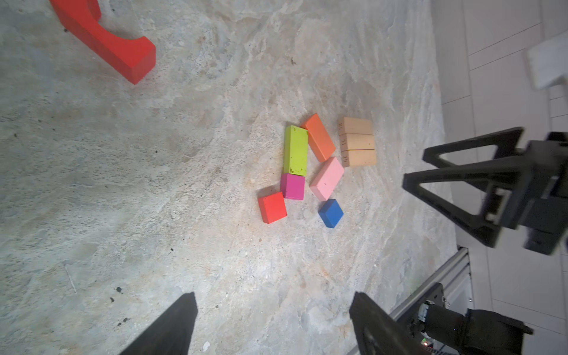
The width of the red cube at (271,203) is 3.2 cm.
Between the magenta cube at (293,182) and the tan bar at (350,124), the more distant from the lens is the tan bar.
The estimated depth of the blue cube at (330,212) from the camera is 29.3 cm.
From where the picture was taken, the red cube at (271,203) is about 24.1 cm away.
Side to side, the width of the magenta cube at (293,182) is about 3.3 cm.
